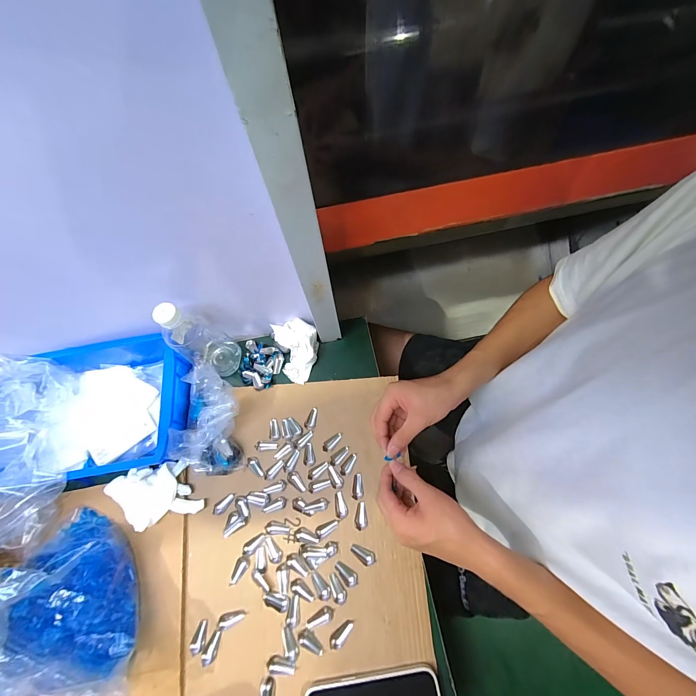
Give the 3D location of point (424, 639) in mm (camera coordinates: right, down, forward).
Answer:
(99, 379, 403)

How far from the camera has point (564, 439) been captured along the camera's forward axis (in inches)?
11.32

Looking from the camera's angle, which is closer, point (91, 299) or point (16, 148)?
point (16, 148)

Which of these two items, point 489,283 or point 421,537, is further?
point 489,283

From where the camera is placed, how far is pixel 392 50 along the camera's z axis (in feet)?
1.50

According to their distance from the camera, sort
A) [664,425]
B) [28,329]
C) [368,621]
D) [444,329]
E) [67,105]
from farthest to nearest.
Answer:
1. [444,329]
2. [28,329]
3. [368,621]
4. [67,105]
5. [664,425]

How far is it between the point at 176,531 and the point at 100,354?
32.4 centimetres

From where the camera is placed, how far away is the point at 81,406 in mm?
549

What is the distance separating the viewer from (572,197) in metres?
0.46

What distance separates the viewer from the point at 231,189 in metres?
0.32

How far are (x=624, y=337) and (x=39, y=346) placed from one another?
76.9cm

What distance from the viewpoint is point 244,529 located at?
0.47 metres

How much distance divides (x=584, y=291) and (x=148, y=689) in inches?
29.02

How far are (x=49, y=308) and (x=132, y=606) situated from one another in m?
0.42

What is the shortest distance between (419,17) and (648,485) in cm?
60.0

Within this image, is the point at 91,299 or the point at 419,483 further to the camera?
the point at 91,299

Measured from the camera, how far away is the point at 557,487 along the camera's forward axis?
0.30 metres

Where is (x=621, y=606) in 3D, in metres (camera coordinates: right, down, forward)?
(0.232, 0.219, 0.263)

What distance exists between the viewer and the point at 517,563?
0.32m

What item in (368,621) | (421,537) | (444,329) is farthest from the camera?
(444,329)

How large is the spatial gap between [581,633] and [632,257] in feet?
1.19

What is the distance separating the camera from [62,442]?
51.2 cm

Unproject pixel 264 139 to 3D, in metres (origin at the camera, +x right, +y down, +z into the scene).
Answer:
(-0.065, -0.163, 0.243)
